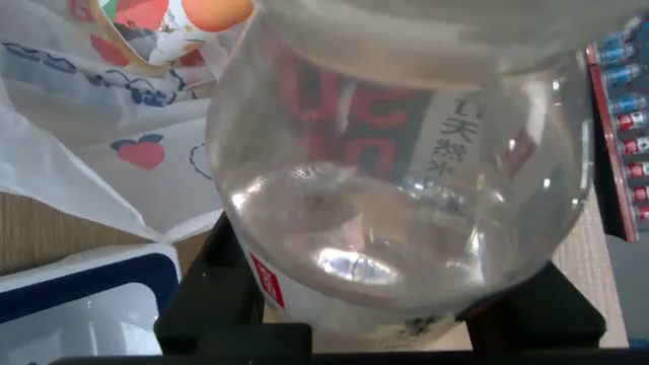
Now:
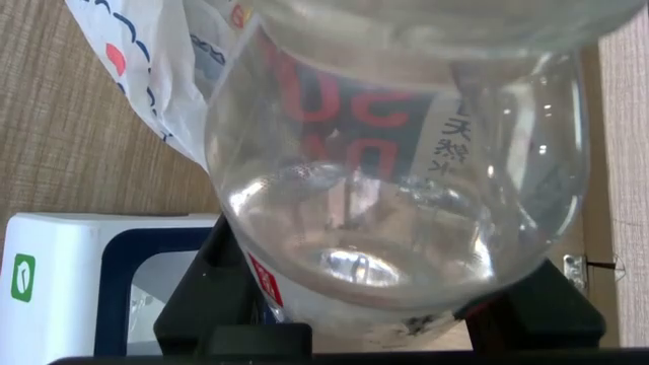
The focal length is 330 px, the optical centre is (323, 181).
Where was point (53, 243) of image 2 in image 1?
out of view
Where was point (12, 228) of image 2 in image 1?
out of view
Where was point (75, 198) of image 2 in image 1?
out of view
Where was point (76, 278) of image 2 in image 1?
out of view
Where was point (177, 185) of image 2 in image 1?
[51, 224]
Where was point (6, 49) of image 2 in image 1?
out of view
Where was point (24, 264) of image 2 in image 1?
out of view
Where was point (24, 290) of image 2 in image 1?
out of view
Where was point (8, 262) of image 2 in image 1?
out of view
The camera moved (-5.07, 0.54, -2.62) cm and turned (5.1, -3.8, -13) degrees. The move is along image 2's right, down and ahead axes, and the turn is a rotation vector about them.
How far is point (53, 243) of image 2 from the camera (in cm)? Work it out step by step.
Same point in image 1: out of view, so can't triangulate
Estimated depth ~ 13.7 cm
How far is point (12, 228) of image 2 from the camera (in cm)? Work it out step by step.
Same point in image 1: out of view, so can't triangulate
Estimated depth ~ 15.2 cm
